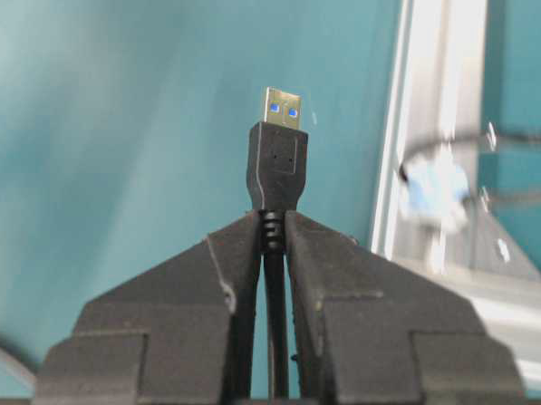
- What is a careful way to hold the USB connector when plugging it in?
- Grip its black plastic housing
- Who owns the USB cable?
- Can't tell from the photo
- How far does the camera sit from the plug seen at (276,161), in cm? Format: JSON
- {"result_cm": 16.5}
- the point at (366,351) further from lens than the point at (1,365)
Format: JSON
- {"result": false}
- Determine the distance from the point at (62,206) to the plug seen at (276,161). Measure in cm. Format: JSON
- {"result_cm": 9.8}
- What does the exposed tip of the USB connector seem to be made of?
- Metal
